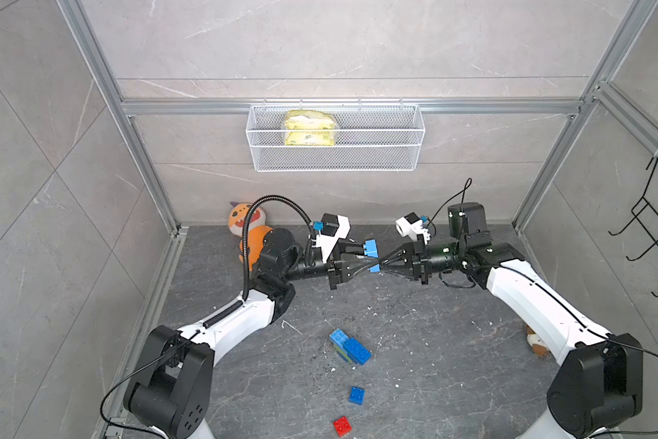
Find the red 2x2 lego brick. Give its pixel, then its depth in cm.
(342, 425), 81.2 cm
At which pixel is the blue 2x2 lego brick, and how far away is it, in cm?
(357, 395), 85.2 cm
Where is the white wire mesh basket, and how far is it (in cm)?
(300, 138), 88.3 cm
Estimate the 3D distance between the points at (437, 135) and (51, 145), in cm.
91.9
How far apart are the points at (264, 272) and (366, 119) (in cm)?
51.4
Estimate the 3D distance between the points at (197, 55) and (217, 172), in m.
0.342
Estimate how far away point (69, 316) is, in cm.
79.4
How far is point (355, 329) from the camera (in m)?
0.985
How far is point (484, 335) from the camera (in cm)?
97.4
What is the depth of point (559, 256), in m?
1.101
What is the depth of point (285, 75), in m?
0.894
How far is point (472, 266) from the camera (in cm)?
62.5
